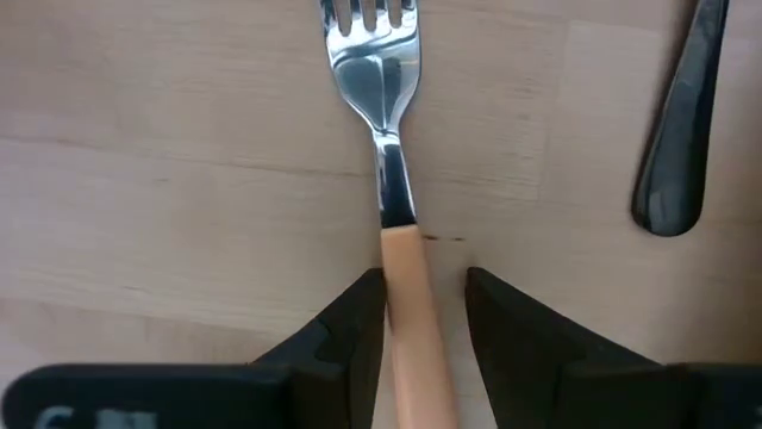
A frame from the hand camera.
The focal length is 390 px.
Would the fork at pixel (383, 131) have a bigger row number than the orange handle at pixel (411, 322) in an image array where row 0 is the top? Answer: No
If you scatter-plot the objects' pixel coordinates on matplotlib's default y-up axes without inverting them, which of the orange handle at pixel (411, 322) or the fork at pixel (383, 131) is plotted higher? Answer: The orange handle
